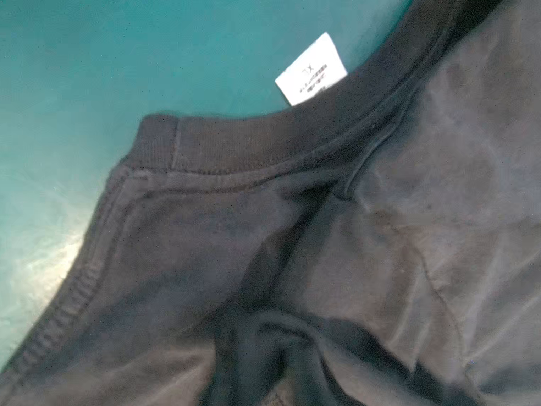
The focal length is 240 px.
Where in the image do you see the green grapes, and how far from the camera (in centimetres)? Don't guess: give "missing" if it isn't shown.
missing
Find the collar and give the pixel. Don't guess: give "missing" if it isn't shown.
x=244, y=141
